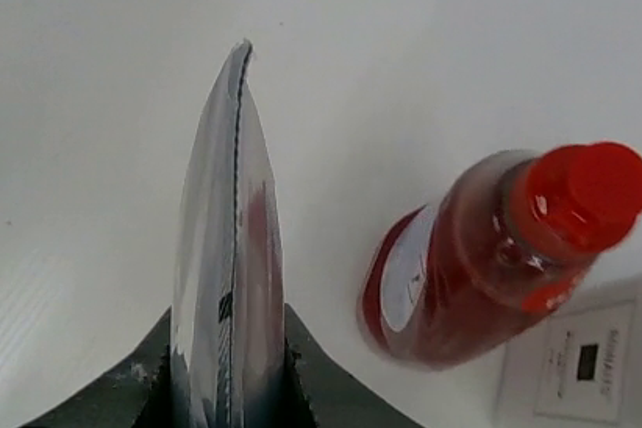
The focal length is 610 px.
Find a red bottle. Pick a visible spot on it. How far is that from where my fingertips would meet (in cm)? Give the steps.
Where the fingertips would meet: pixel (231, 316), depth ≈ 14.9 cm
Red bottle: pixel (477, 266), depth ≈ 18.5 cm
Ahead = object depth - fingertip depth = 18.5 - 14.9 = 3.6 cm
Right of the fingertips ≈ 7.4 cm
Down from the fingertips ≈ -1.0 cm
Straight-line distance = sqrt(ahead^2 + right^2 + down^2) = sqrt(3.6^2 + 7.4^2 + (-1.0)^2) = 8.3 cm
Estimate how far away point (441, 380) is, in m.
0.33
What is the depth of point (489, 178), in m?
0.19
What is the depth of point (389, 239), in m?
0.32
